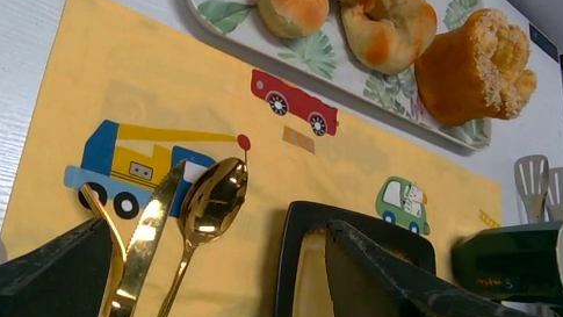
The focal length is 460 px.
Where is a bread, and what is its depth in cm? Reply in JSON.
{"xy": [471, 76], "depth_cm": 46.3}
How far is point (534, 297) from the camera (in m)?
0.437
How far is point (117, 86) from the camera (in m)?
0.316
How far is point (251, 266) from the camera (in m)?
0.352
